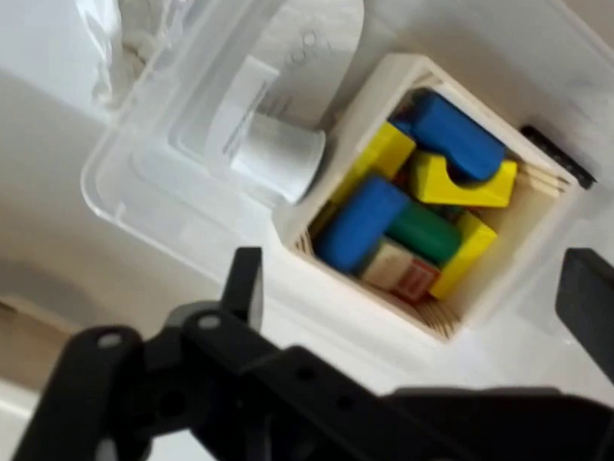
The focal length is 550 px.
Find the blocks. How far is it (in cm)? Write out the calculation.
Pixel: (426, 231)
Endpoints: (414, 252), (437, 215)
Size in the image = √((437 - 414)² + (252 - 215)²) = 44 px
True size ≈ 2.9 cm
Distance from the camera = focal length × true size / size in the image = 550 × 2.9 / 44 = 36.2 cm
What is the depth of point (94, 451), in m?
0.082
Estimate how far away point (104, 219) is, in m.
0.354
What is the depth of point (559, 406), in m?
0.096
